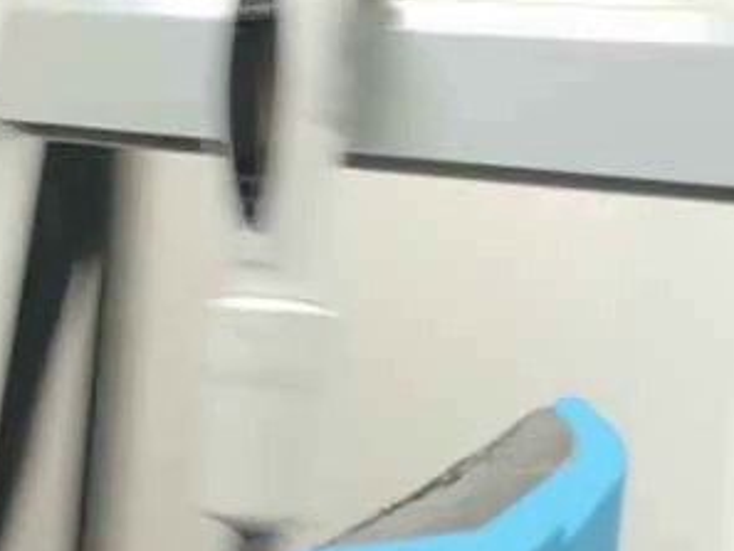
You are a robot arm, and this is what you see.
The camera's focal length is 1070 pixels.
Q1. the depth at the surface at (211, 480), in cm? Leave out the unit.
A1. 28.1

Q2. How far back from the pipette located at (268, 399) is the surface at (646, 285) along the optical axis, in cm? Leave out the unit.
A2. 24.9

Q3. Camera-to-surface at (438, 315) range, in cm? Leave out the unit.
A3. 113.0

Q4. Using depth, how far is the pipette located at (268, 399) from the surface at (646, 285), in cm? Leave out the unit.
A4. 30.0

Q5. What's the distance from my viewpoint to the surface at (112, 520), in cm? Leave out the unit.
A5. 126.4

